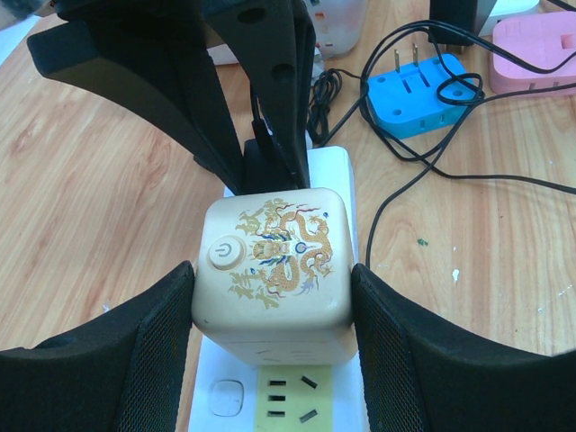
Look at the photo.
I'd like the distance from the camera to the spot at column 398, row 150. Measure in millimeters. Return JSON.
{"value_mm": 262}
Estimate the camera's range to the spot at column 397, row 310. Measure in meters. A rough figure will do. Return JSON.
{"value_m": 0.10}
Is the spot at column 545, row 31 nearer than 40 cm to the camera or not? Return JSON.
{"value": true}
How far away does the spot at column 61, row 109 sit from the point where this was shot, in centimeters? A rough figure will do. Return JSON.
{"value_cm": 41}
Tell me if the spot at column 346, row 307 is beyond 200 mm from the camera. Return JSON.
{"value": false}
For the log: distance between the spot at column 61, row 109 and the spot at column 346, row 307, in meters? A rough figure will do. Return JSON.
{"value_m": 0.42}
